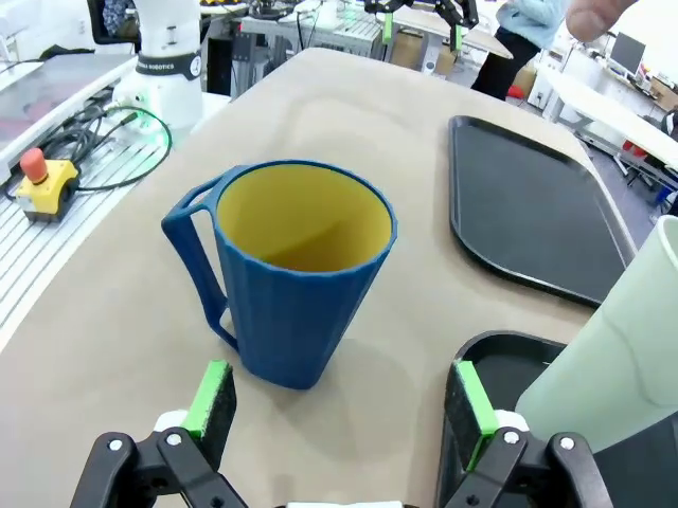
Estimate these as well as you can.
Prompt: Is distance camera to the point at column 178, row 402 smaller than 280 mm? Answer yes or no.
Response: yes

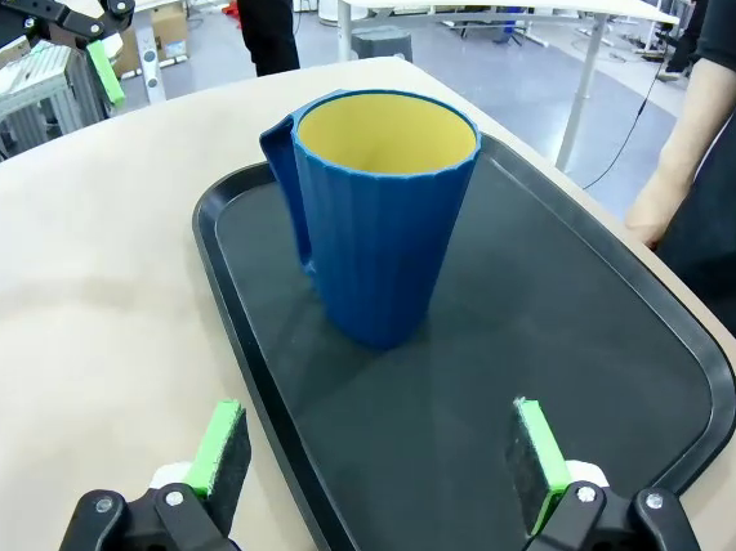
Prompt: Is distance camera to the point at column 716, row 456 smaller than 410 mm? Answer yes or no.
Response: yes

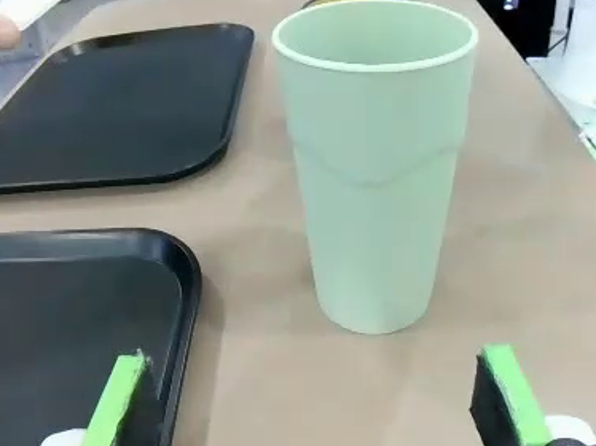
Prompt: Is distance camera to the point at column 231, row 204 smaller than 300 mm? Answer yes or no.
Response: no

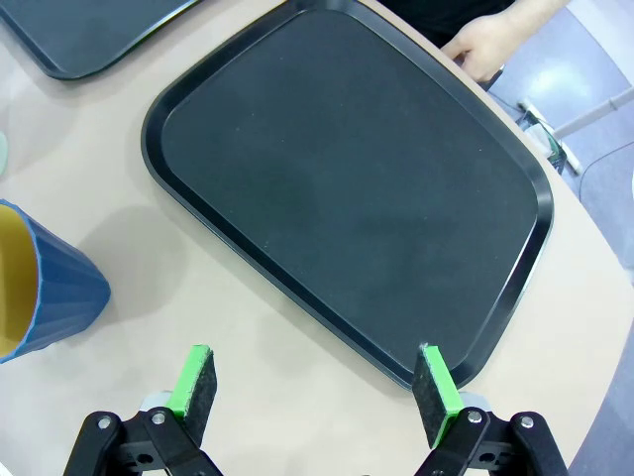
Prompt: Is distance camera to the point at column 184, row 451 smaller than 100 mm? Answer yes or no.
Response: yes

